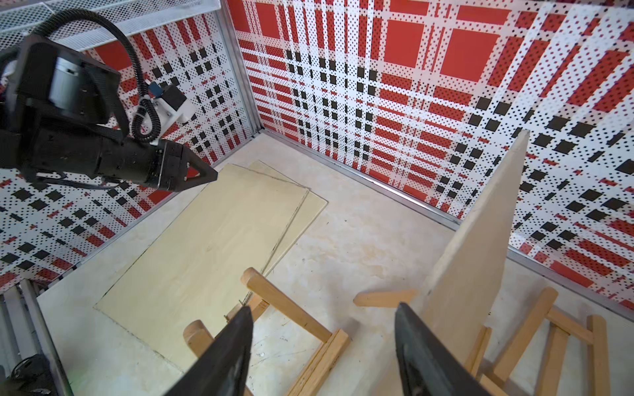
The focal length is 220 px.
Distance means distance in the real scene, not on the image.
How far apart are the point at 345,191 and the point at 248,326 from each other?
1.875 feet

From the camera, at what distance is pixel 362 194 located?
2.100 feet

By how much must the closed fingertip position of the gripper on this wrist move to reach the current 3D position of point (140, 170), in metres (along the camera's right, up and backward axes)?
(-0.244, 0.082, -0.207)

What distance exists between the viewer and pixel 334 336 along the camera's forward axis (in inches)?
15.05

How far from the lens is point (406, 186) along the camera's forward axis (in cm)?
66.4

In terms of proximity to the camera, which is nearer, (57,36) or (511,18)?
(511,18)

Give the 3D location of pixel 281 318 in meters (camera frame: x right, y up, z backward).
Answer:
(-0.077, -0.236, -0.453)

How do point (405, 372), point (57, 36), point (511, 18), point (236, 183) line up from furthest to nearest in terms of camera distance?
point (236, 183), point (57, 36), point (511, 18), point (405, 372)

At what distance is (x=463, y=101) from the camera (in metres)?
0.429

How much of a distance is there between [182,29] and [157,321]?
66.4 centimetres

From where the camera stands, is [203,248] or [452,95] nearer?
[452,95]

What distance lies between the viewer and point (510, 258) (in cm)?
51.3

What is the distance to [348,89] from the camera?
0.568 meters

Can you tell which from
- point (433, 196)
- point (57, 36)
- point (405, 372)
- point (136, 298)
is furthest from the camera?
point (433, 196)

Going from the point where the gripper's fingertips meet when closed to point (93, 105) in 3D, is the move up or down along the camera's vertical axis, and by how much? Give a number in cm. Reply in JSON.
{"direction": "up", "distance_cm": 14.2}

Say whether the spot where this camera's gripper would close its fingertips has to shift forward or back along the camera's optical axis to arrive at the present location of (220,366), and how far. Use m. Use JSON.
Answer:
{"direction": "back", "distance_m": 0.027}

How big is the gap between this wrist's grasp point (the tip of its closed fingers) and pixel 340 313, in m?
0.401

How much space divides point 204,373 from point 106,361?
0.578 meters

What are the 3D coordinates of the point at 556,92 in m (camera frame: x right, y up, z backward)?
(0.368, 0.147, -0.342)

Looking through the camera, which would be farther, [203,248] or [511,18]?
[203,248]

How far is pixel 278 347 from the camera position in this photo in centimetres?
42.3

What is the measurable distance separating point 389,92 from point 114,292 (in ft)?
2.481

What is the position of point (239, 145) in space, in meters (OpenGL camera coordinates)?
(-0.315, 0.184, -0.883)

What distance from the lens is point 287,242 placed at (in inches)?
21.82

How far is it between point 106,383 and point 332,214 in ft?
1.775

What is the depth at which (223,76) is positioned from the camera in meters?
0.725

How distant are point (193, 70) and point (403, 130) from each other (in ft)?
2.021
